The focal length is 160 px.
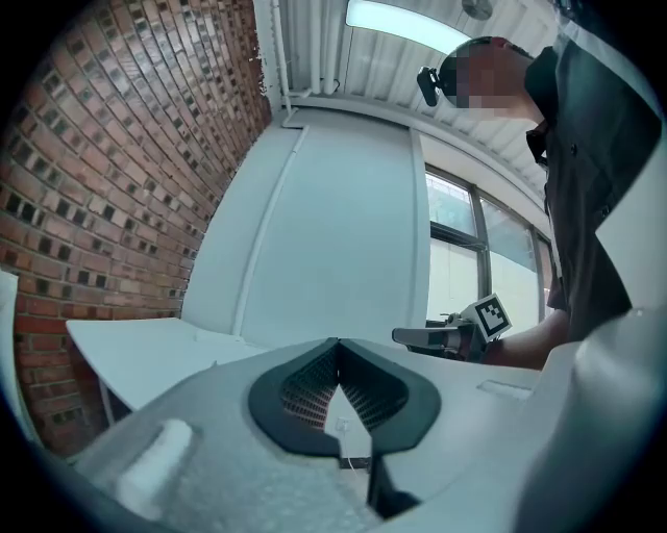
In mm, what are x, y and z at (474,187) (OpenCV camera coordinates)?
(1711, -921, 1443)

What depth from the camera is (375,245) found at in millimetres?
864

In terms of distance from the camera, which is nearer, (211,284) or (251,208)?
(211,284)

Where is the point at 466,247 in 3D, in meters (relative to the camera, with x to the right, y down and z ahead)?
(1.272, -0.150, 1.265)

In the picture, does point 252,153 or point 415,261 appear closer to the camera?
point 415,261

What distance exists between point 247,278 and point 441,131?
204.4 centimetres

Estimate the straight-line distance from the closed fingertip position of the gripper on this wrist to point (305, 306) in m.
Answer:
0.682

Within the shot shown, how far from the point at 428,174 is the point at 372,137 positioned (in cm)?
80.6

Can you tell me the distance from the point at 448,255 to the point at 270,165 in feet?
5.382

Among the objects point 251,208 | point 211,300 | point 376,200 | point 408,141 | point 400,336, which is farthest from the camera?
point 408,141

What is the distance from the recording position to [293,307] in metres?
0.747

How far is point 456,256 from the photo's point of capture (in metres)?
1.263

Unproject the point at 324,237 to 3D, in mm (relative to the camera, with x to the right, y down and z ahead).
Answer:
(-59, -136, 848)

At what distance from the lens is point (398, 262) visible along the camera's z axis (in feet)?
2.793

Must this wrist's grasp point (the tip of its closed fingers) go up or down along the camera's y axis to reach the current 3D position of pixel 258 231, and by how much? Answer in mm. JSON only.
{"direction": "up", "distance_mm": 224}

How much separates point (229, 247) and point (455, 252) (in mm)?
1799

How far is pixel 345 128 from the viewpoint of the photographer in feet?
3.640

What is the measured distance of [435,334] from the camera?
0.666 ft

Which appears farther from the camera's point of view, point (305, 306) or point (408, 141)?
point (408, 141)

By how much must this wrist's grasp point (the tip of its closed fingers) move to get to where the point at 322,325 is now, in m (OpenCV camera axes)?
(-0.071, 0.256, 0.628)

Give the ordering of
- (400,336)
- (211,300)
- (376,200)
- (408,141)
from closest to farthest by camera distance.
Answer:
1. (400,336)
2. (211,300)
3. (376,200)
4. (408,141)

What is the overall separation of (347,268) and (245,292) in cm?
54.0

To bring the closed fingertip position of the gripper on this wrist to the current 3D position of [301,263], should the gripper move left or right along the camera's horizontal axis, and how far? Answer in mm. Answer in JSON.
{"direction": "left", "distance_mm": 183}

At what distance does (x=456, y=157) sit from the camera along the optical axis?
1229mm

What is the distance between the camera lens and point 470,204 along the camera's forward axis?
1448 mm

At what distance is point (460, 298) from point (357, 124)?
182.0cm

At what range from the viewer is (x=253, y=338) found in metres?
0.689
